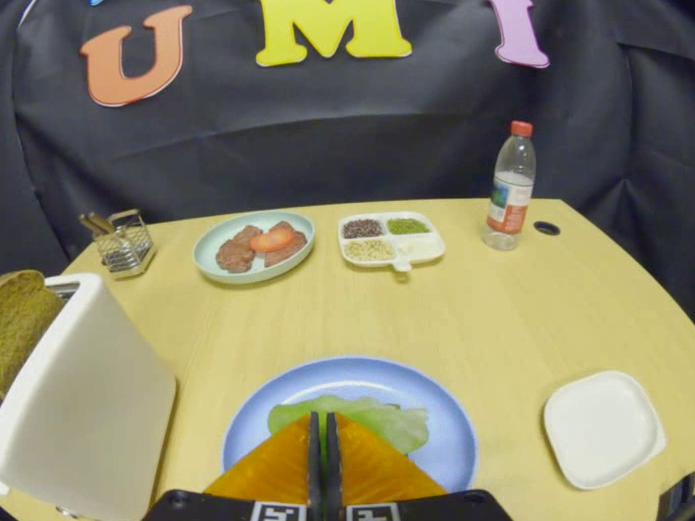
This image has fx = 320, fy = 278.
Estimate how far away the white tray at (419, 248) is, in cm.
50.6
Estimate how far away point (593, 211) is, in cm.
75.9
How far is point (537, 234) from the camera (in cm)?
52.3
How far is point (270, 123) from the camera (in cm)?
65.2
